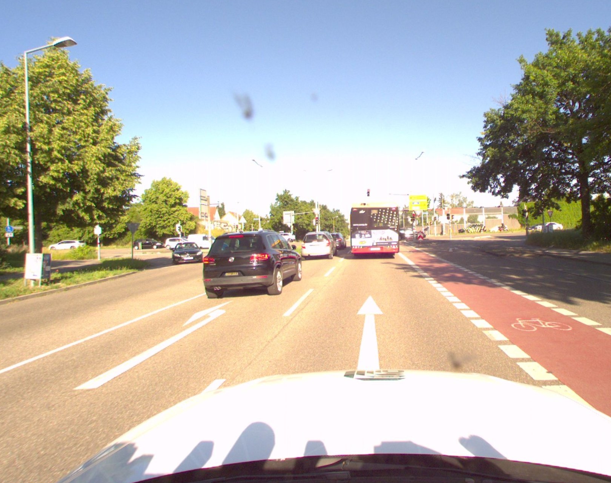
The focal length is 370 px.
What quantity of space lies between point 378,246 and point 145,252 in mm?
34260

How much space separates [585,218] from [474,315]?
59.5 feet

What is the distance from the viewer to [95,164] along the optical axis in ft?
52.8

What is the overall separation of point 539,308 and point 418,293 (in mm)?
2810

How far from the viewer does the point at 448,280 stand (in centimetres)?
1051

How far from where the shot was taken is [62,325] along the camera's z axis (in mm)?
8206

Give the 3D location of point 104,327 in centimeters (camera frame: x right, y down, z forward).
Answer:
(-364, 157, 769)

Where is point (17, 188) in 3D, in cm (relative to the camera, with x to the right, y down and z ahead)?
(-993, -189, 1498)

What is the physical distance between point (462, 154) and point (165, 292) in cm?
1793

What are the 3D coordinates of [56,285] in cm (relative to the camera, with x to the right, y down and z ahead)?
(-897, 156, 1550)

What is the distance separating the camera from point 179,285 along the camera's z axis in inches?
542

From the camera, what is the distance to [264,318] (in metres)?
7.05

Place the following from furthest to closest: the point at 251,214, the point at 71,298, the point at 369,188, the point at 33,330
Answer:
1. the point at 251,214
2. the point at 369,188
3. the point at 71,298
4. the point at 33,330

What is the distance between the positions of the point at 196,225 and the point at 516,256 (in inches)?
2751

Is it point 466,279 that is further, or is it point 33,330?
point 466,279

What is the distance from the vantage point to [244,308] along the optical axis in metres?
8.15

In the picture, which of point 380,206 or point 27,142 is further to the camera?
point 380,206

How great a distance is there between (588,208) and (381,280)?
1588cm

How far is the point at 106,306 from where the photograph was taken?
10.4 metres

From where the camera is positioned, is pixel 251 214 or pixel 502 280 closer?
pixel 502 280

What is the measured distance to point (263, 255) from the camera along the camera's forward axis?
904 centimetres

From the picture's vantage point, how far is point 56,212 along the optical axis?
16.9 m

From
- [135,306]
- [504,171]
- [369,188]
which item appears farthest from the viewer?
[369,188]
